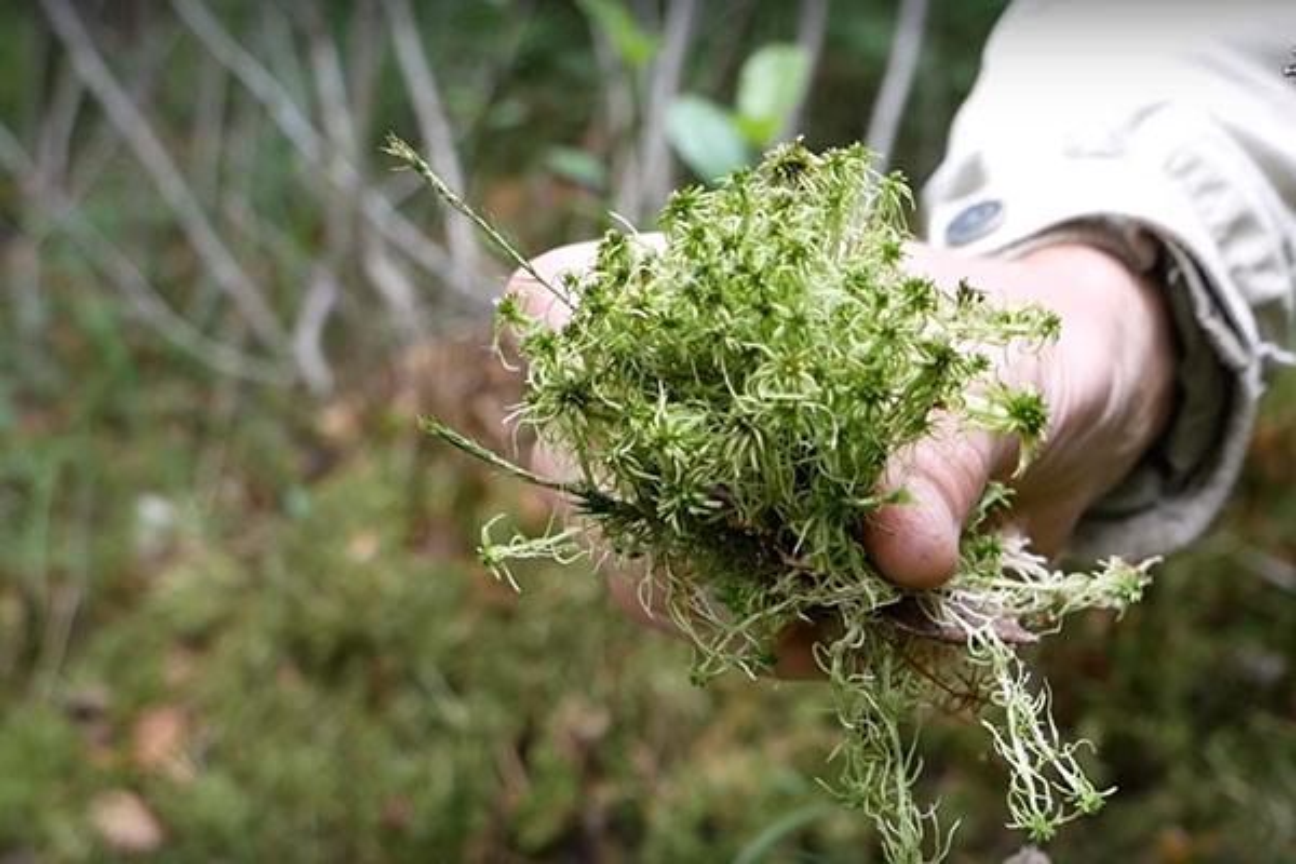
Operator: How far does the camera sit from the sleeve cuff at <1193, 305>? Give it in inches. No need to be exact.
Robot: 24
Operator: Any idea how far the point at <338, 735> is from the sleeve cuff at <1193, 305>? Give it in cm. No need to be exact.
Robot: 41
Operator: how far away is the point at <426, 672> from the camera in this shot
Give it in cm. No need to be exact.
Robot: 91
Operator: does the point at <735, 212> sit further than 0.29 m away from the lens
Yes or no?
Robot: Yes
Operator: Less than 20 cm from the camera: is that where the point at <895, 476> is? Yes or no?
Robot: No
